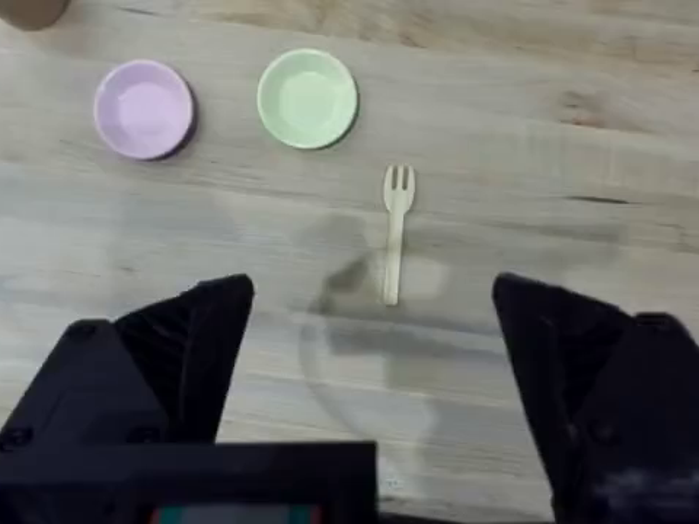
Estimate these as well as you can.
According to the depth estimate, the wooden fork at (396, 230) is 42.8 cm from the camera.
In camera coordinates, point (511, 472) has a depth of 43.2 cm.
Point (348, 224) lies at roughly 43.4 cm from the camera.
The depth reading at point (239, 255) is 43.9 cm.
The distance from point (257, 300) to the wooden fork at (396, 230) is 12.7 cm.
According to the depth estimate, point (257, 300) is 43.9 cm from the camera.
